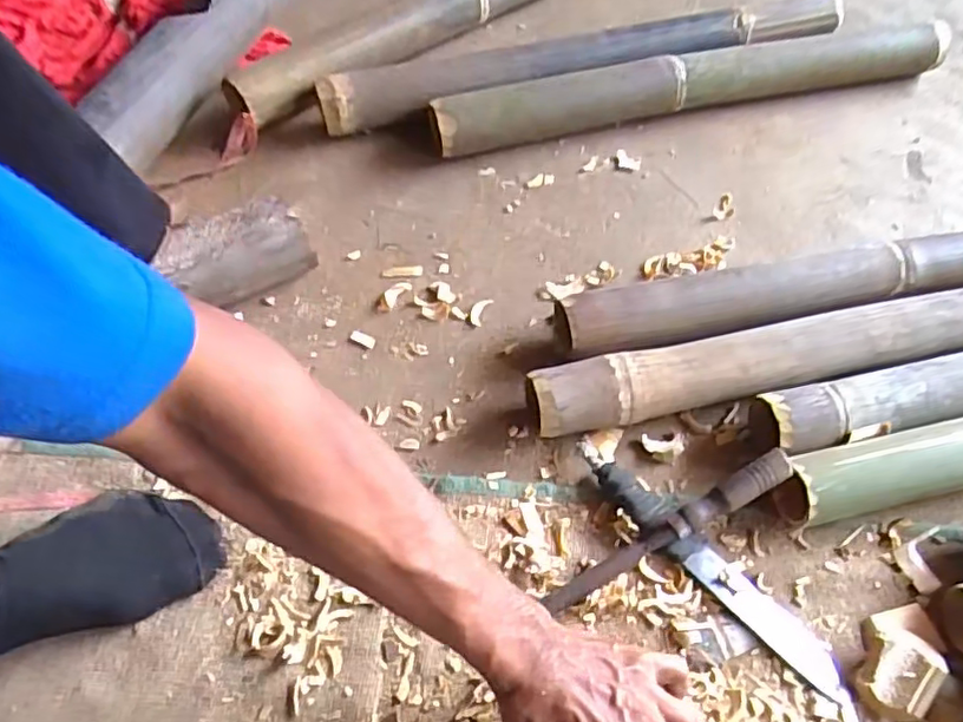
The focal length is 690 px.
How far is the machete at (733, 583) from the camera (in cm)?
55.8
